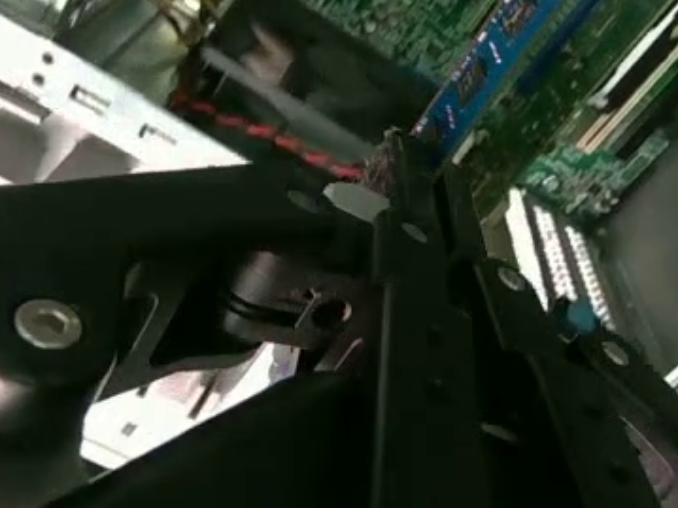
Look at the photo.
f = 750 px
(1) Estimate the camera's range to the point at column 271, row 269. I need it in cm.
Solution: About 11.1 centimetres
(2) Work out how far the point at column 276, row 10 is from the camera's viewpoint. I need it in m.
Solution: About 0.286 metres
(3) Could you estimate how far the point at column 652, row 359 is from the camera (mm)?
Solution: About 311 millimetres
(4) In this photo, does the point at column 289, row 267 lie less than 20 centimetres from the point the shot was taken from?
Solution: Yes
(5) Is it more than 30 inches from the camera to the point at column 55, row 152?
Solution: No
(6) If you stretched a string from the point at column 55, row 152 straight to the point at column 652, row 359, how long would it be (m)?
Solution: About 0.323 metres
